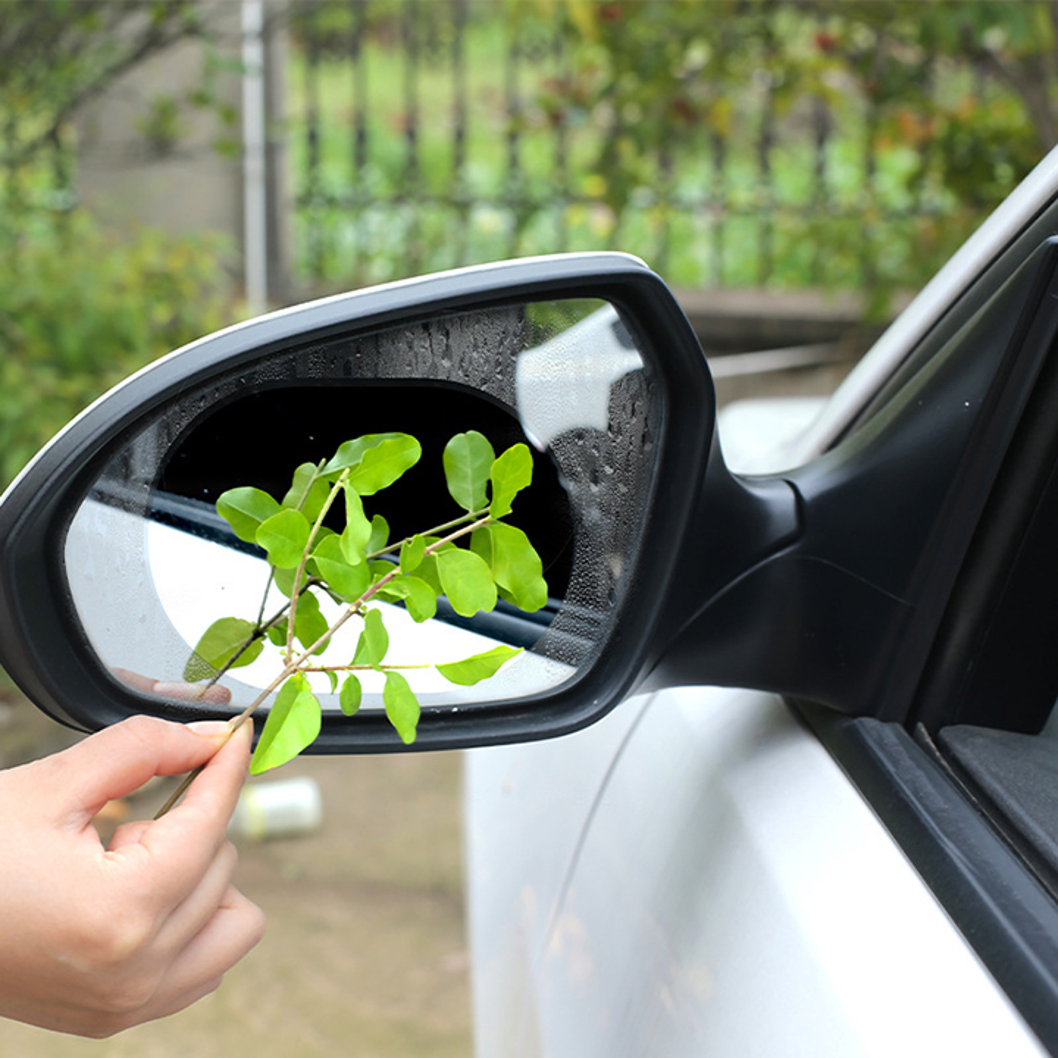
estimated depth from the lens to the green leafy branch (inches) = 20.1
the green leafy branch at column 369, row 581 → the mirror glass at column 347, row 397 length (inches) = 2.3
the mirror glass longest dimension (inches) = 6.7
